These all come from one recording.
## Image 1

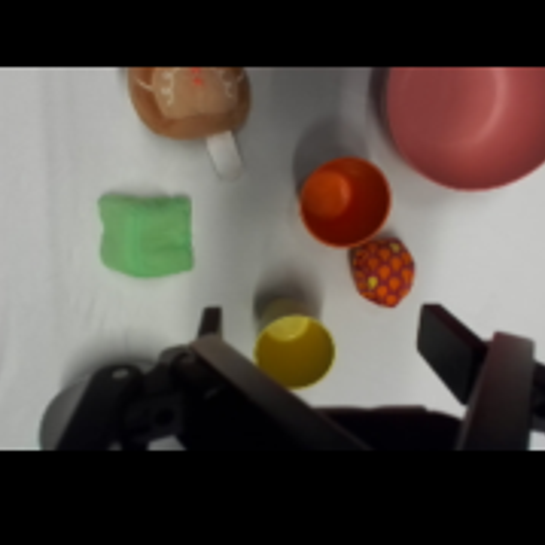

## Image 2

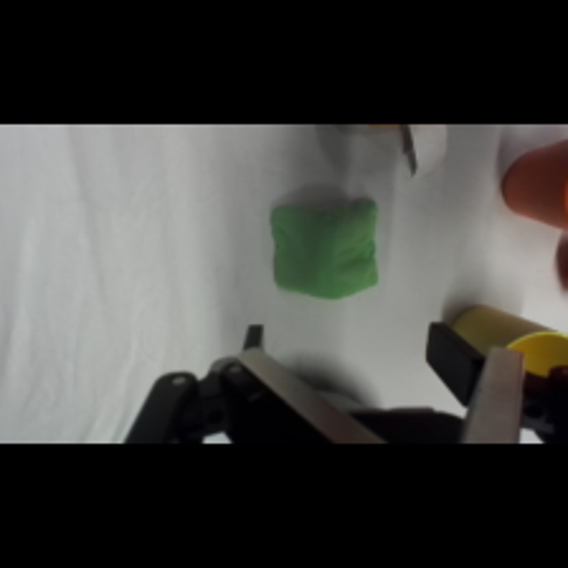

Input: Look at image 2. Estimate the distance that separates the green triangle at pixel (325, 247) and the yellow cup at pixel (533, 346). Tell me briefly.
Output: Best guess: 211 millimetres.
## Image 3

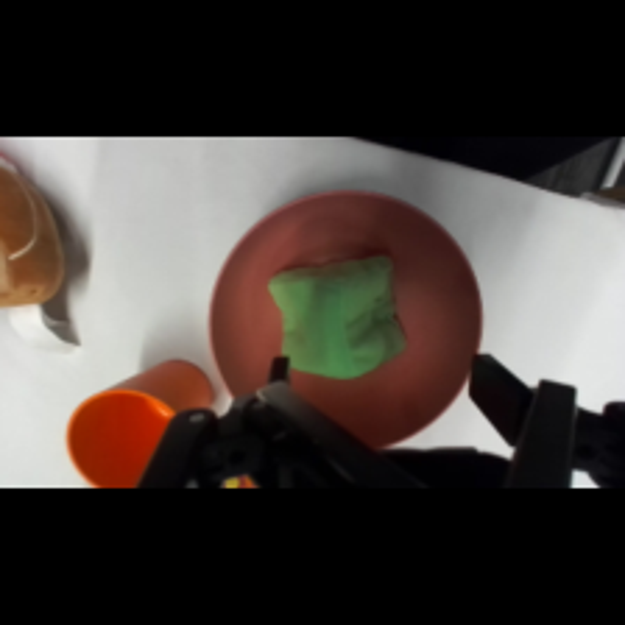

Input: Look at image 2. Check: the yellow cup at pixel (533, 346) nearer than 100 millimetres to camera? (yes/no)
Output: no
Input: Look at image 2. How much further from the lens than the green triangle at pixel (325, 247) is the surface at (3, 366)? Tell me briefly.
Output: My estimate is 81 millimetres.
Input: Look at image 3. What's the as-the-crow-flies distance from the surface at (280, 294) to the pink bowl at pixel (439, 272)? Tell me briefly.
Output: About 110 millimetres, straight-line.
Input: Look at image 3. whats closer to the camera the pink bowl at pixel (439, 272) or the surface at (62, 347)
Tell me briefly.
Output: That's the pink bowl at pixel (439, 272).
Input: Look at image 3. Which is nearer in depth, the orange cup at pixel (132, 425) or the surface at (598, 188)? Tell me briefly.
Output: The orange cup at pixel (132, 425) is closer to the camera.
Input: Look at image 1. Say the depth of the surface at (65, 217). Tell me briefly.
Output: The surface at (65, 217) sits about 381 millimetres away.
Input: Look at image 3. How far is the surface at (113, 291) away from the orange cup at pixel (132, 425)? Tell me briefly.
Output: 108 millimetres or so.
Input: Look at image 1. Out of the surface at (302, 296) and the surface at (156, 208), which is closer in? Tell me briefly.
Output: The surface at (156, 208) is in front.
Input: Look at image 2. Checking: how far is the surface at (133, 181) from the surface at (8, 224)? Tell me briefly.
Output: Looks like 130 millimetres.
